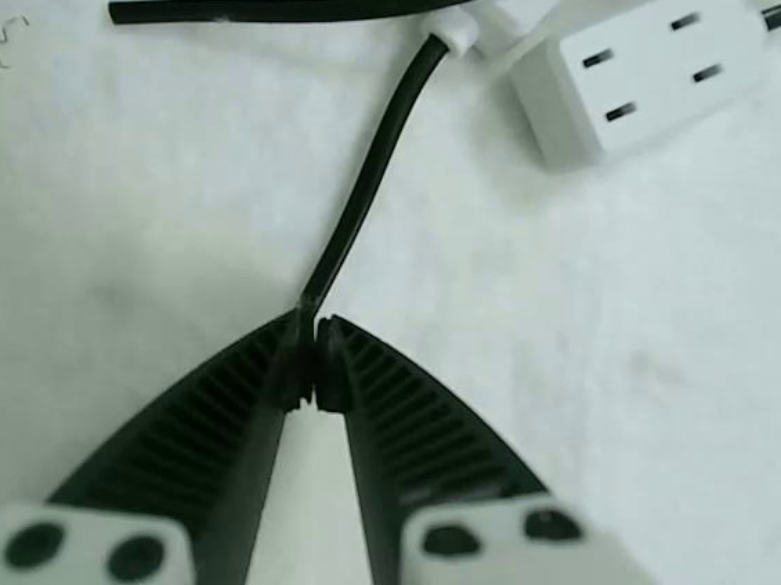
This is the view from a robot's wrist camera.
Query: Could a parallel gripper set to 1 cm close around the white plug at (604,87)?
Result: No.
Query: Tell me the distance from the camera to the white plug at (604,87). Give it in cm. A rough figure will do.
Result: About 13 cm.
